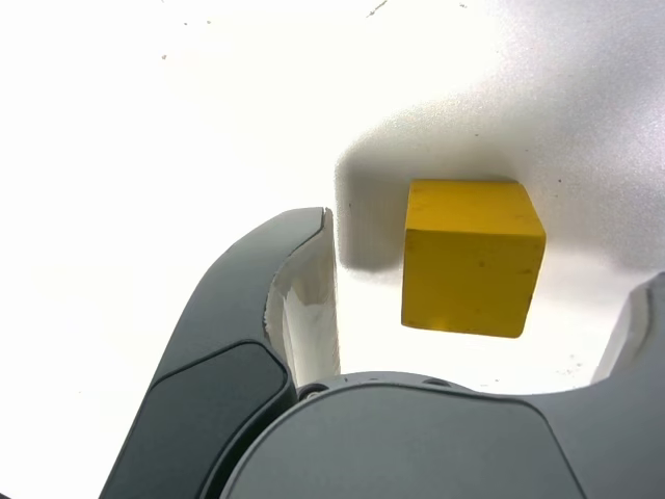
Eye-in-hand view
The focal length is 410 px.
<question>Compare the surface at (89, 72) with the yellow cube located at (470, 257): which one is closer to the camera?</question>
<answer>the yellow cube located at (470, 257)</answer>
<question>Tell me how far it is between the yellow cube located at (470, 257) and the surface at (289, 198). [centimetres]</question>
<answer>about 7.9 centimetres</answer>
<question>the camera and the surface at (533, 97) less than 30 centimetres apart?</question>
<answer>yep</answer>
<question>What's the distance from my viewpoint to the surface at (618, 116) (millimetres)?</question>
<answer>about 124 millimetres</answer>
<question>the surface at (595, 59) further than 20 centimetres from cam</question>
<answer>nope</answer>
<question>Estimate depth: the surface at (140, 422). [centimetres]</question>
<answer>about 6.4 centimetres</answer>
